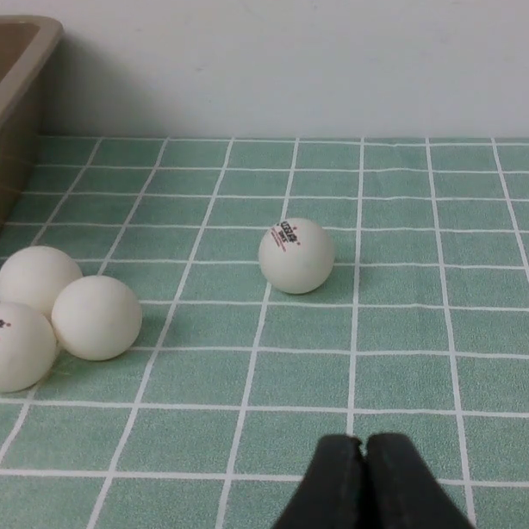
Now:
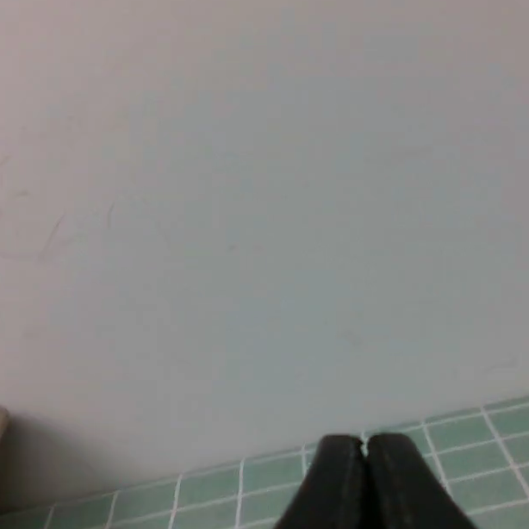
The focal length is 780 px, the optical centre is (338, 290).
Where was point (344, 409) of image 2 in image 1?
[415, 108]
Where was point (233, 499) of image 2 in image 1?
[285, 171]
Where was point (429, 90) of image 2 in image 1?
out of view
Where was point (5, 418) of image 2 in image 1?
[58, 33]
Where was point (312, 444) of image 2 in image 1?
[372, 139]
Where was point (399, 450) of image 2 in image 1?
on the gripper
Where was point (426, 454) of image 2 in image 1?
[492, 171]
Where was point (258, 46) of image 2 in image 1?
out of view
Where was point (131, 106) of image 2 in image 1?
out of view
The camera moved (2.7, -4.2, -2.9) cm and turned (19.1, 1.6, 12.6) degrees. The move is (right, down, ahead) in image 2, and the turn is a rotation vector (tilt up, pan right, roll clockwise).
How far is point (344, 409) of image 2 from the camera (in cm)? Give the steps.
Match in image 1: (415, 108)
Lens distortion: small
With the camera's turn undone = (415, 108) rotated by (-19.1, -1.6, -12.6) degrees = (379, 360)
Disparity in y = 360 − 409 = -49 px
Pixels from centre = 360 − 290 = 70 px
Depth = (focal length × move down − pixels from centre × move ahead) ÷ disparity = (780 × (-4.2) − 70 × (-2.9)) ÷ (-49) = (-3276 − (-203)) ÷ (-49) = -3073 ÷ (-49) = 62.7 cm
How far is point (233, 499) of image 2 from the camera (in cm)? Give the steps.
Match in image 1: (285, 171)
Lens distortion: small
With the camera's turn undone = (285, 171) rotated by (-19.1, -1.6, -12.6) degrees = (267, 449)
Disparity in y = 449 − 499 = -50 px
Pixels from centre = 449 − 290 = 159 px
Depth = (focal length × move down − pixels from centre × move ahead) ÷ disparity = (780 × (-4.2) − 159 × (-2.9)) ÷ (-50) = (-3276 − (-461.1)) ÷ (-50) = -2814.9 ÷ (-50) = 56.3 cm
